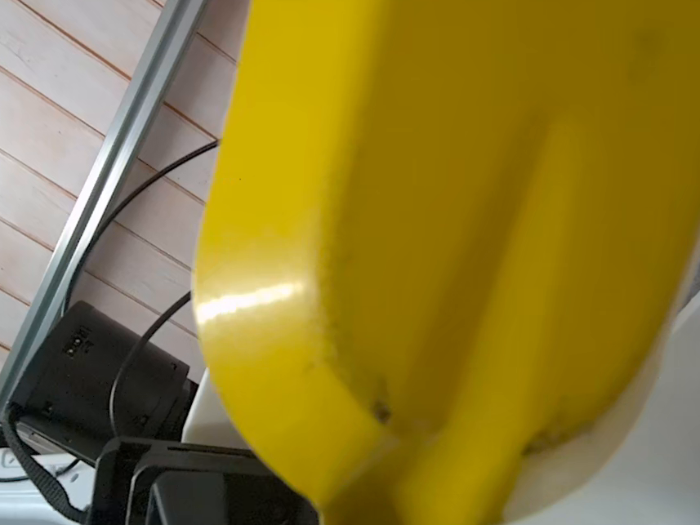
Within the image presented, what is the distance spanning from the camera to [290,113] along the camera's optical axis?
2.28 inches

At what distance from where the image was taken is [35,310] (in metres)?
0.612

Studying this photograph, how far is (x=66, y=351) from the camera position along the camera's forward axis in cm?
22.6

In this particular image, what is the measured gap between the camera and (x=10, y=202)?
0.612 metres

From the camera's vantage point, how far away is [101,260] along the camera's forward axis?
2.073 feet

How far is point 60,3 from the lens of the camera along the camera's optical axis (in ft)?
1.883

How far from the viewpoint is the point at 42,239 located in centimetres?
62.2

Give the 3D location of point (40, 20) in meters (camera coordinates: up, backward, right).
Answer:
(0.221, -0.577, -0.307)

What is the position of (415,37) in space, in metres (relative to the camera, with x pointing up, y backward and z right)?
(0.018, -0.051, 0.006)

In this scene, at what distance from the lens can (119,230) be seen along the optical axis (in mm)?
626

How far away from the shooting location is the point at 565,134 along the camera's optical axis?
0.053 m

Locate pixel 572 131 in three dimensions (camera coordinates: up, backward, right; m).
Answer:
(0.011, -0.053, 0.021)
